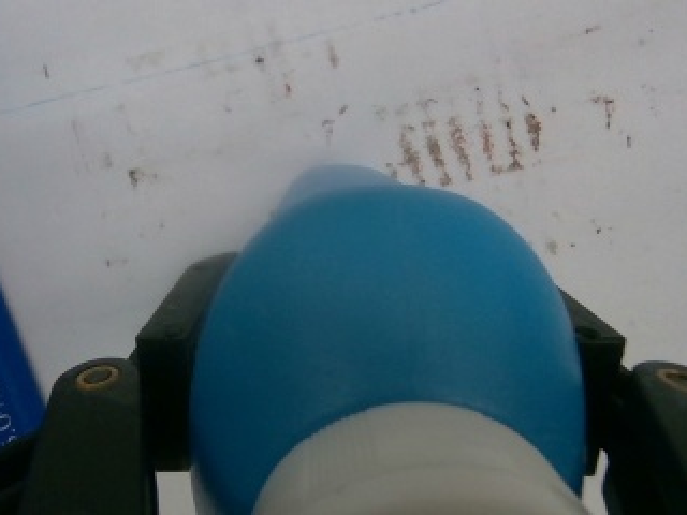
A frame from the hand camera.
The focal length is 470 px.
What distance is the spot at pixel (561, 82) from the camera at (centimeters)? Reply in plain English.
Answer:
I'd say 21.1 cm.
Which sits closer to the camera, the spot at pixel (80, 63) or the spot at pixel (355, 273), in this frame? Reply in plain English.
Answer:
I'd say the spot at pixel (355, 273).
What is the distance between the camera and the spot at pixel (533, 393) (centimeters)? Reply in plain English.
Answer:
Depth: 6.8 cm.
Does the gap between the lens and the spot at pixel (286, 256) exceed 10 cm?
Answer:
no
